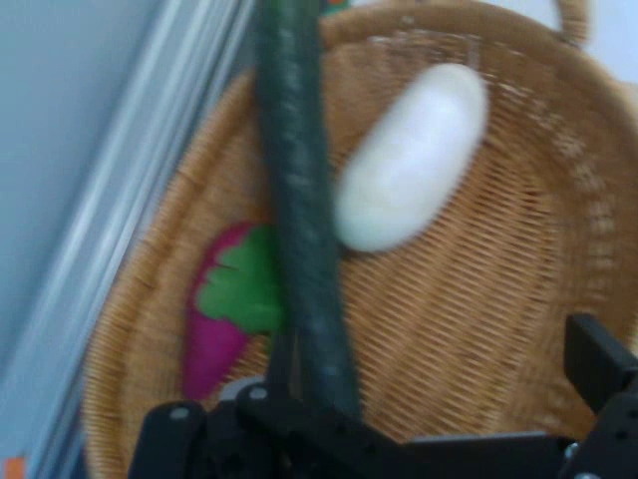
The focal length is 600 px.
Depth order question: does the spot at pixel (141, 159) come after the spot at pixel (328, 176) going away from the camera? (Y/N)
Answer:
Y
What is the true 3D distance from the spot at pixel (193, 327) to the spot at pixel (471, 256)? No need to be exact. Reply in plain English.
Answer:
Just about 18 cm.
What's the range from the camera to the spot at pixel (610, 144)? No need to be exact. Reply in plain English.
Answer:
34 cm or so.
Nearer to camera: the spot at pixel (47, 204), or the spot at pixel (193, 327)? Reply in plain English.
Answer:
The spot at pixel (193, 327) is nearer the lens.
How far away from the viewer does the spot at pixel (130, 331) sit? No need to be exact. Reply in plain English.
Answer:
Approximately 36 cm.
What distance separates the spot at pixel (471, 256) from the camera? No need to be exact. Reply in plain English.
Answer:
37 cm from the camera.
